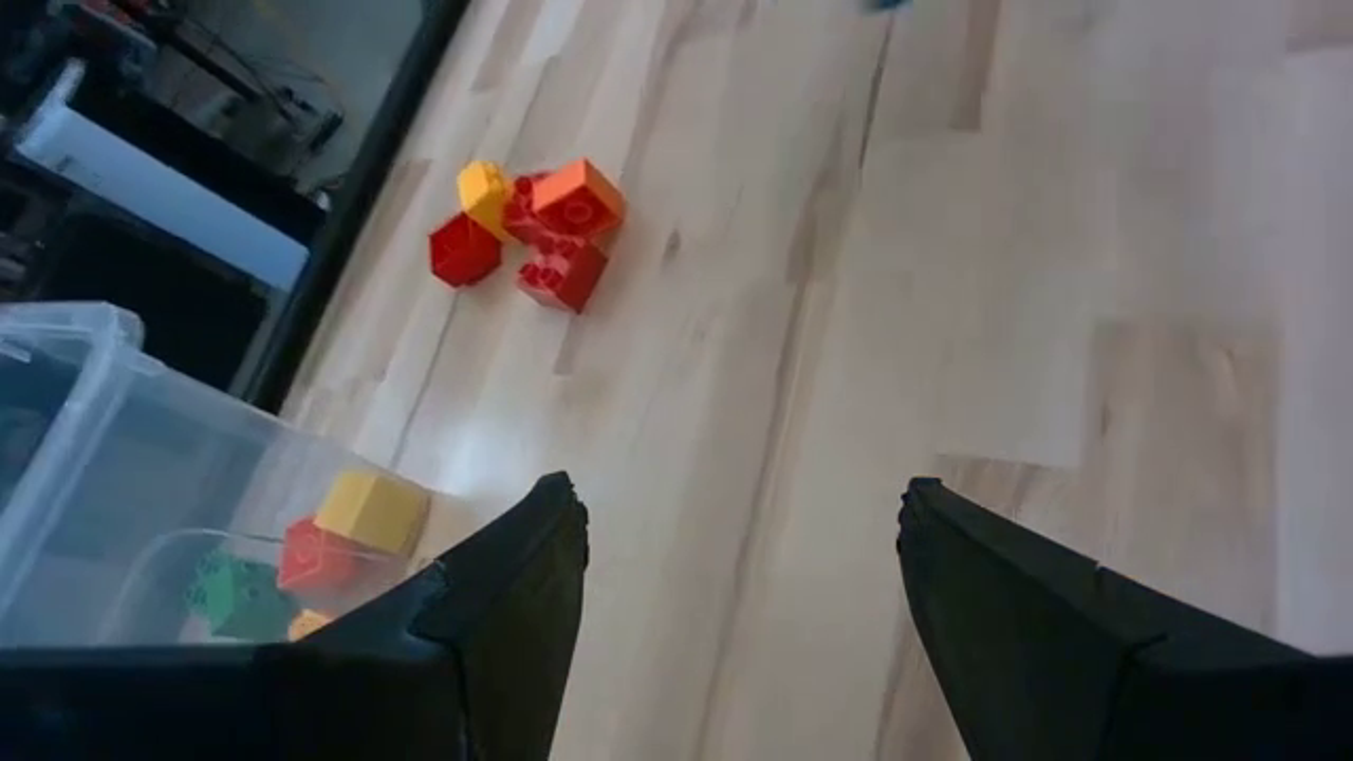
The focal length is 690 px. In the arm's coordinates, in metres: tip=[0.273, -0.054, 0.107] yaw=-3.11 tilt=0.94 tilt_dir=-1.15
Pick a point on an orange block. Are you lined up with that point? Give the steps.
Orange block: pixel (580, 201)
Going straight down, the gripper lands at: (907, 621)
Gap right in the picture: about -0.118 m
Gap up in the picture: about 0.199 m
Picture right, in the arm's axes = (cos(yaw), sin(yaw)) = (cos(-3.11), sin(-3.11)) = (-1.000, -0.032)
Picture up, in the arm's axes = (-sin(yaw), cos(yaw)) = (0.032, -1.000)
Move = gap right * picture right + gap up * picture up = -0.118 * (-1.000, -0.032) + 0.199 * (0.032, -1.000) = (0.124, -0.195) m
Target = tip + move = (0.273, -0.054) + (0.124, -0.195) = (0.397, -0.249) m
Distance to move = sqrt(0.124^2 + (-0.195)^2) = 0.231 m
Lined up (within 0.02 m)? 0.231 >= 0.02, so no
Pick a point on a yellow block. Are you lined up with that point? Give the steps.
Yellow block: pixel (373, 510)
Going straight down, the gripper lands at: (907, 621)
Gap right in the picture: about -0.227 m
Gap up in the picture: about 0.064 m
Picture right, in the arm's axes = (cos(yaw), sin(yaw)) = (cos(-3.11), sin(-3.11)) = (-1.000, -0.032)
Picture up, in the arm's axes = (-sin(yaw), cos(yaw)) = (0.032, -1.000)
Move = gap right * picture right + gap up * picture up = -0.227 * (-1.000, -0.032) + 0.064 * (0.032, -1.000) = (0.229, -0.057) m
Target = tip + move = (0.273, -0.054) + (0.229, -0.057) = (0.502, -0.111) m
Distance to move = sqrt(0.229^2 + (-0.057)^2) = 0.236 m
Lined up (within 0.02 m)? 0.236 >= 0.02, so no
